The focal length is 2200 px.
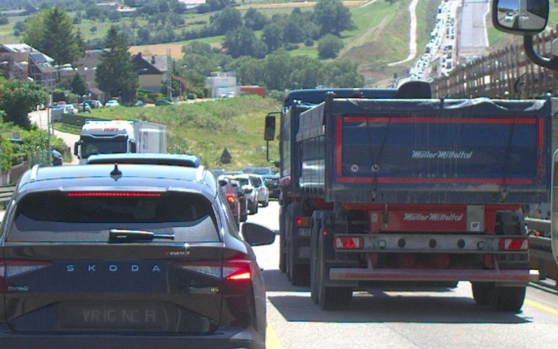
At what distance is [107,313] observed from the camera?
12.3 metres

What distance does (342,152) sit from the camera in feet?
82.1

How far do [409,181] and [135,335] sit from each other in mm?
12286

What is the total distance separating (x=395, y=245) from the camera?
25.0m

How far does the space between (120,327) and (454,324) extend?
38.7ft

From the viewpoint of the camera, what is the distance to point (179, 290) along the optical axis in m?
12.2

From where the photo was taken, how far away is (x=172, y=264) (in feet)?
40.3

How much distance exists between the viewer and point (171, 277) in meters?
12.3

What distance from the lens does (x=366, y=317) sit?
81.1ft

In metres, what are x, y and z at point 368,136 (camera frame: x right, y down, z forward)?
(0.98, -0.41, 24.27)

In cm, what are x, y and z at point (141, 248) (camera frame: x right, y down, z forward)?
(-77, 41, 1231)

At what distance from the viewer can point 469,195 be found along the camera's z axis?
80.4 ft

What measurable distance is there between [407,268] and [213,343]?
544 inches

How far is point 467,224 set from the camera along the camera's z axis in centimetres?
2501

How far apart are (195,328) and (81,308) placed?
689 millimetres

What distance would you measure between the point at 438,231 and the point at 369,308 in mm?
1689

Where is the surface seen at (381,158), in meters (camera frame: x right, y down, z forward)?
(1.13, -0.17, 24.35)

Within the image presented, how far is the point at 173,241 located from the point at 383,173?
12194mm
